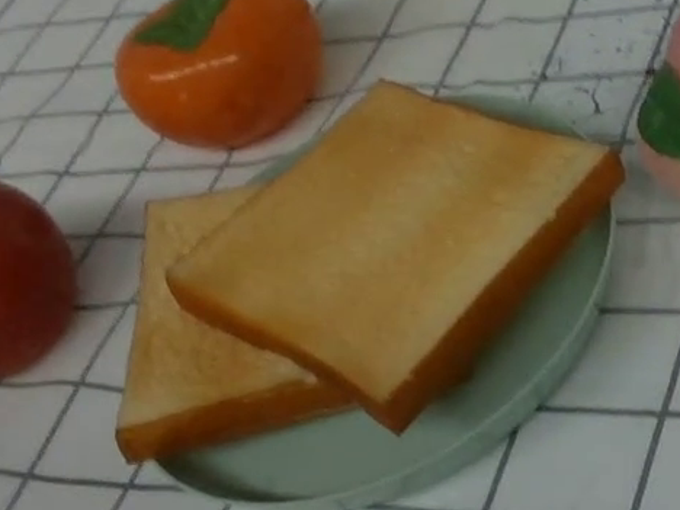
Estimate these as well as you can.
How do the plate at (x=509, y=394) and point (x=507, y=29) compare, which is closer to the camera? -> plate at (x=509, y=394)
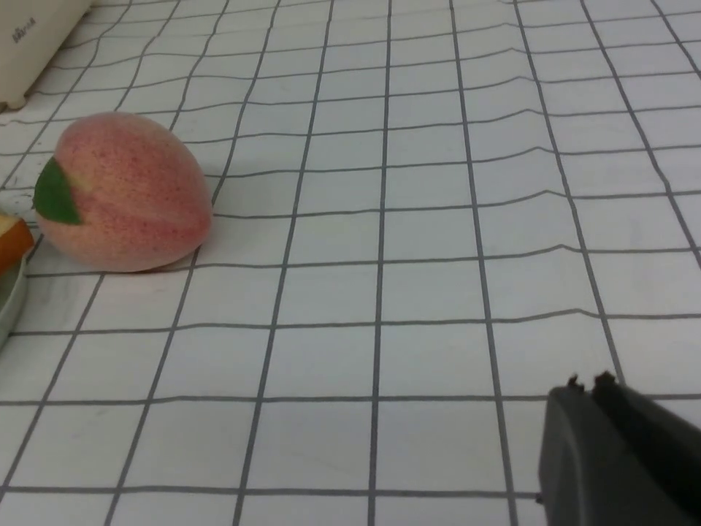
How do point (x=290, y=326) and point (x=255, y=174) compare, which is closer to the camera? -> point (x=290, y=326)
